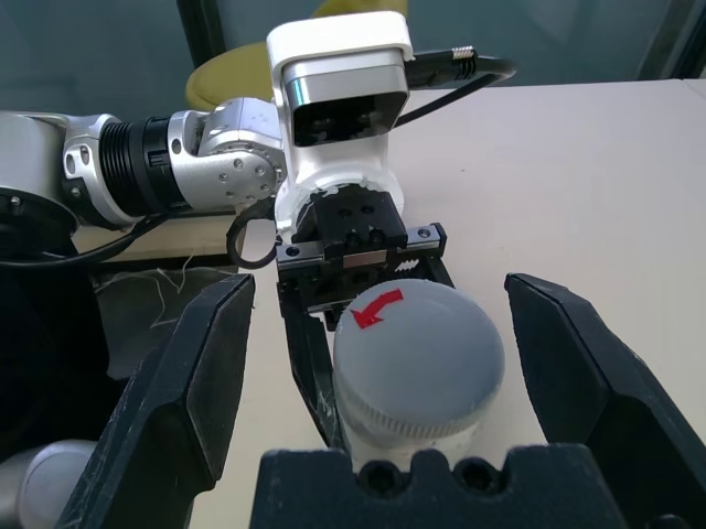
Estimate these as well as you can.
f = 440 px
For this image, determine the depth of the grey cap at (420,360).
In this image, the depth of the grey cap at (420,360) is roughly 12.1cm.

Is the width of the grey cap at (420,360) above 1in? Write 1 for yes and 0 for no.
1

